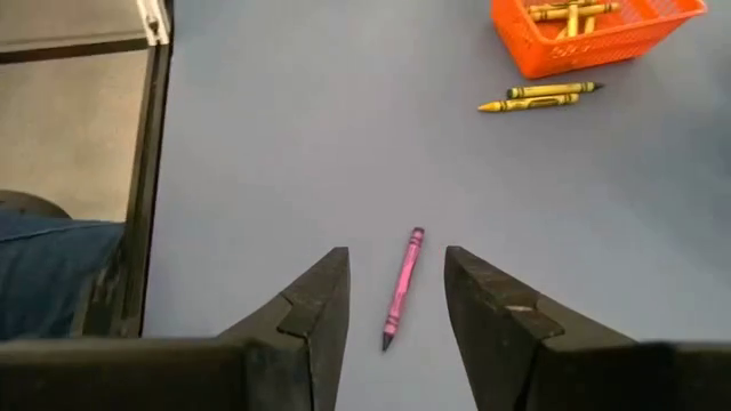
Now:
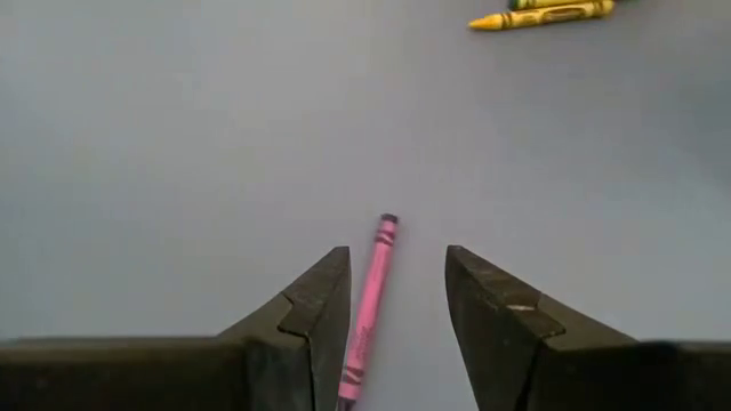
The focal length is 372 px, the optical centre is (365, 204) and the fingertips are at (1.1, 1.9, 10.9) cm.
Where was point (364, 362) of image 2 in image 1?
[400, 314]
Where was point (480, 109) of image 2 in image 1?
[483, 165]
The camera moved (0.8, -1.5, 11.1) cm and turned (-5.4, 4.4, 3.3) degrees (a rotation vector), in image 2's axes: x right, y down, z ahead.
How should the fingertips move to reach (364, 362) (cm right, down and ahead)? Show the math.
Match in image 1: (400, 314)
Lens distortion: small
Corrected for the turn = (400, 314) rotated by (5.4, -4.4, -3.3) degrees = (376, 275)
Shift in y = 275 - 362 = -87 px
Pixels from centre = 275 - 204 = 71 px
Depth = (focal length * move down - pixels from centre * move ahead) / shift = (372 * (-1.5) - 71 * 11.1) / (-87) = (-558 - 788.1) / (-87) = -1346.1 / (-87) = 15.5 cm
Right of the camera = (x - centre x) * depth / focal length = (364 - 365) * 15.5 / 372 = 0.0 cm
Down from the camera = (y - centre y) * depth / focal length = (362 - 204) * 15.5 / 372 = 6.6 cm
Offset = (right, down, depth) - fingertips = (0.0, 6.6, 15.5) - (1.1, 1.9, 10.9) = (-1.1, 4.7, 4.6) cm
Between the fingers? no
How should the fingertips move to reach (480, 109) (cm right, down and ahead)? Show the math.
Match in image 1: (483, 165)
Lens distortion: small
Corrected for the turn = (483, 165) rotated by (5.4, -4.4, -3.3) degrees = (450, 124)
Shift in x = 450 - 480 = -30 px
Pixels from centre = 450 - 365 = 85 px
Depth = (focal length * move right - pixels from centre * move ahead) / shift = (372 * 0.8 - 85 * 11.1) / (-30) = (297.6 - 943.5) / (-30) = -645.9 / (-30) = 21.5 cm
Right of the camera = (x - centre x) * depth / focal length = (480 - 365) * 21.5 / 372 = 6.6 cm
Down from the camera = (y - centre y) * depth / focal length = (109 - 204) * 21.5 / 372 = -5.5 cm
Offset = (right, down, depth) - fingertips = (6.6, -5.5, 21.5) - (1.1, 1.9, 10.9) = (5.5, -7.4, 10.6) cm
Between the fingers? no
